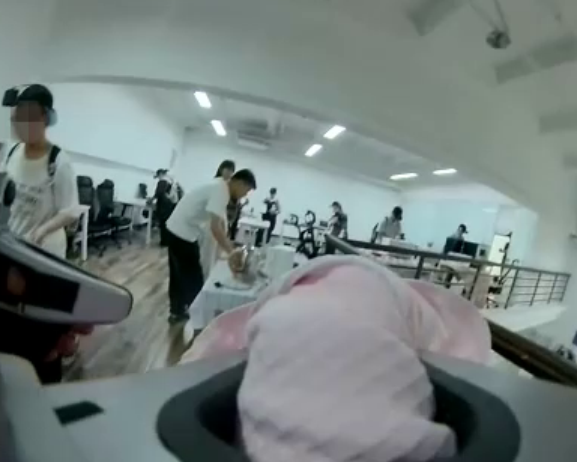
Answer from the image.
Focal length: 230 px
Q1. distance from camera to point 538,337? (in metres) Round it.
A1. About 3.3 m.

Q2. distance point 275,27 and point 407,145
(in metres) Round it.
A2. About 1.8 m.

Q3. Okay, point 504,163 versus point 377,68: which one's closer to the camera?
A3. Point 377,68.

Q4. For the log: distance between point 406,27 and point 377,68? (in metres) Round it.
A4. About 0.7 m.

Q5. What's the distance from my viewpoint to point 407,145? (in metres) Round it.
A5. About 2.2 m.

